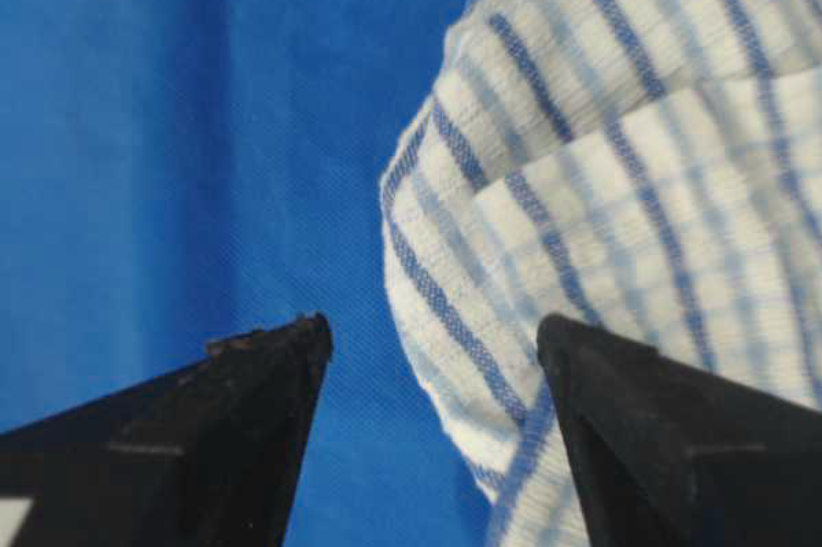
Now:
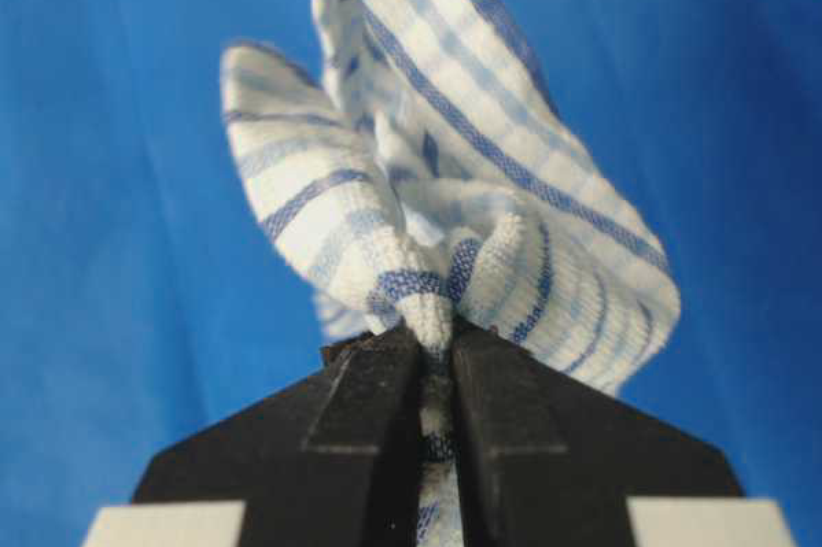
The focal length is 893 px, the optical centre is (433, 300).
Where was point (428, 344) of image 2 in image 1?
moved
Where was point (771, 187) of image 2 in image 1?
out of view
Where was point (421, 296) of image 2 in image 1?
moved
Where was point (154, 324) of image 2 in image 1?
out of view
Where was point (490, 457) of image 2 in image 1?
on the gripper
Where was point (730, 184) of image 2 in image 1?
out of view
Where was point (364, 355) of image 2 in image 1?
on the gripper
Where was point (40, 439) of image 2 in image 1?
out of view
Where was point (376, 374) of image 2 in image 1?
on the gripper
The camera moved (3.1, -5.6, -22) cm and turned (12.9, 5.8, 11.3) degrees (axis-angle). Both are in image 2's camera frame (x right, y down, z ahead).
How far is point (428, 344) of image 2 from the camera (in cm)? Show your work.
Match in image 1: it moved, so can't triangulate
Depth by eye ≈ 13.4 cm
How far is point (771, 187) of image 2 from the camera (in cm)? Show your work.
Match in image 1: out of view, so can't triangulate
Depth by eye ≈ 52.1 cm
